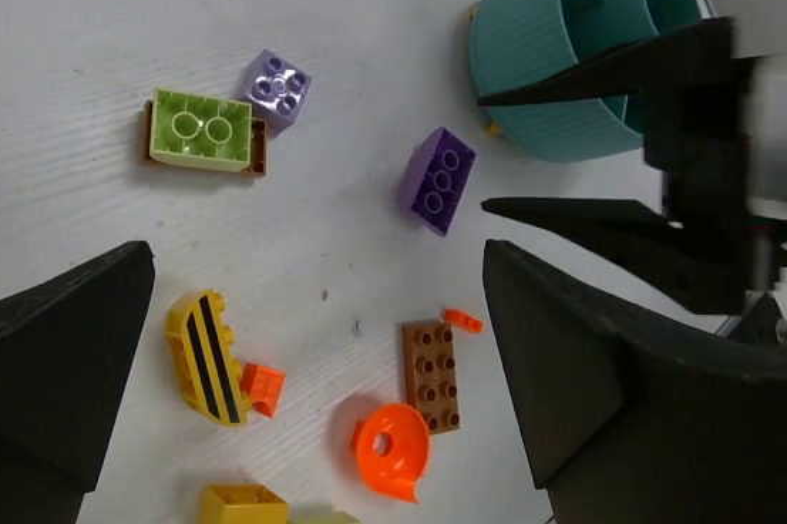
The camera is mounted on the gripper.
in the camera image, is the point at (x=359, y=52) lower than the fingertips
no
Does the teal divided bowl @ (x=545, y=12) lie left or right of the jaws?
right
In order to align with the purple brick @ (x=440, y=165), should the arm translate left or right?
right
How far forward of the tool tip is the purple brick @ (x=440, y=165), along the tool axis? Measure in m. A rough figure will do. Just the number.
0.15
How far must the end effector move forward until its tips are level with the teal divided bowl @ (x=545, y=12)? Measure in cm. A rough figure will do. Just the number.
20
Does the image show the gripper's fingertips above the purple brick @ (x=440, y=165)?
no
